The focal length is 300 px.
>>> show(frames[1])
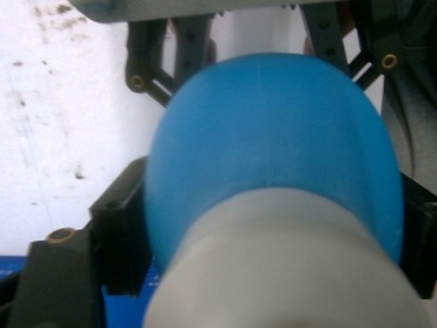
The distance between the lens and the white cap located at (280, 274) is 5 centimeters.
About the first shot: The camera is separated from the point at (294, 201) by 6 centimeters.
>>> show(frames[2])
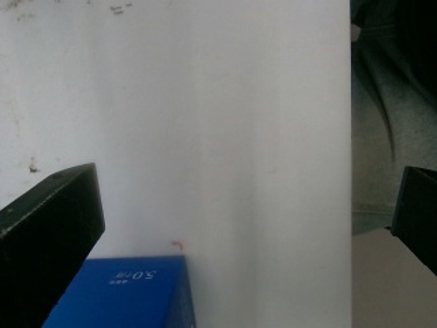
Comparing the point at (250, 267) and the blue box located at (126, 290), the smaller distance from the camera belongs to the blue box located at (126, 290).
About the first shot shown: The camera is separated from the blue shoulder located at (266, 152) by 7 centimeters.
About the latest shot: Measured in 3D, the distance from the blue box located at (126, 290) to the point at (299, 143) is 17 centimeters.
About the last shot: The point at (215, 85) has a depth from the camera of 22 centimeters.
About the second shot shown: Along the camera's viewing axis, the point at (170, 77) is 22 centimeters out.
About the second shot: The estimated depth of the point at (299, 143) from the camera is 23 centimeters.
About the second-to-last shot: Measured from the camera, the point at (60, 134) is 26 centimeters away.
